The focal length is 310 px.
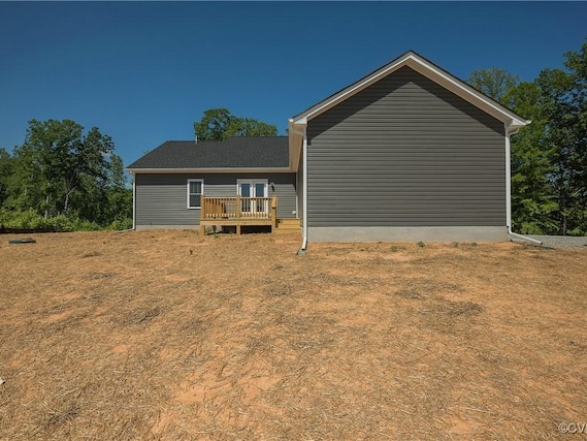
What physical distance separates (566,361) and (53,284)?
768cm

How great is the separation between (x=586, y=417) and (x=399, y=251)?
236 inches

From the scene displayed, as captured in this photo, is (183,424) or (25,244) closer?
(183,424)

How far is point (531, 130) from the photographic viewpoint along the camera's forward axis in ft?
74.6

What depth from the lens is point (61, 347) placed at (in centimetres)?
350

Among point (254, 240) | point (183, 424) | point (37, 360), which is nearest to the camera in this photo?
point (183, 424)

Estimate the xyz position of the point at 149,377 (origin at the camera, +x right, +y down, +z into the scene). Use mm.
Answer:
(-1374, 1491, 2904)

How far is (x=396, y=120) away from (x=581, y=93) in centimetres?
2189

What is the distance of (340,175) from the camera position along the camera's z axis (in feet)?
31.9

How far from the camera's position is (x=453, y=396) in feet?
8.24

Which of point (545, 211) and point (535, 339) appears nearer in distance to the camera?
point (535, 339)

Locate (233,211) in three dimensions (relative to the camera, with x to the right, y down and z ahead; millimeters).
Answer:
(-3004, -470, 15331)

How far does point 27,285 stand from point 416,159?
10.3m

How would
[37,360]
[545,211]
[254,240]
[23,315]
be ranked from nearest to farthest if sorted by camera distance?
[37,360] < [23,315] < [254,240] < [545,211]

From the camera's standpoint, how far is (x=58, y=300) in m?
4.96

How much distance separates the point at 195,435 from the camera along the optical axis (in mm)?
2212

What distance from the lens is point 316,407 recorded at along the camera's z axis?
2.43m

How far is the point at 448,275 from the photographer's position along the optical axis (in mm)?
5865

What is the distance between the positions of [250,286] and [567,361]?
4.17 metres

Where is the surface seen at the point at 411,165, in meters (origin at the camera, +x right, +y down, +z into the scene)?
(3.76, -1.75, 9.76)

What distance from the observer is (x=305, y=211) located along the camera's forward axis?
9.66 m

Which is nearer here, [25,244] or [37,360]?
[37,360]

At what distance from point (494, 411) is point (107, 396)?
3.17 metres
